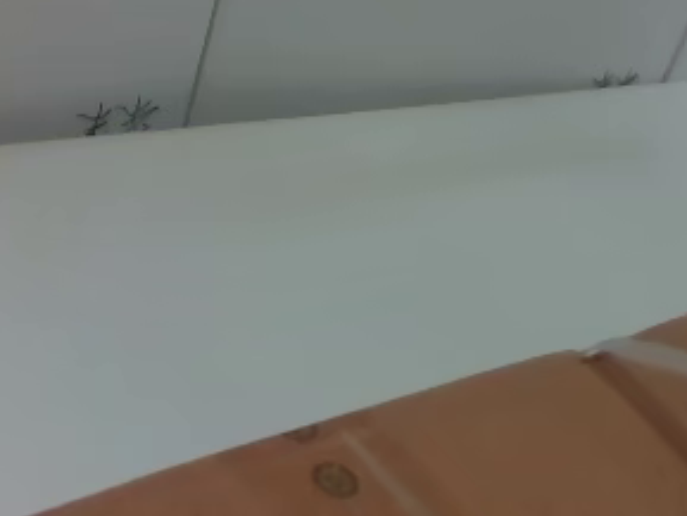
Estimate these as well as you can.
Say whether point (545, 238) is located less than 200 centimeters from the camera that shot this. True or false? Answer: true
Find the distance between point (219, 170) and the camera. Answer: roughly 73.0 centimeters
distance from camera to point (464, 495)? Answer: roughly 51.3 centimeters
Check which of point (67, 417) and point (141, 17) is farther from the camera. Answer: point (141, 17)
Tell me how far into the scene point (55, 29) sits, measured from the camera. Answer: roughly 69.3 centimeters
What's the distance to point (509, 386) from the camera position? Answer: roughly 58.2 centimeters
Could you work out the distance between point (67, 417) and point (219, 170)? Answer: roughly 23.6 centimeters
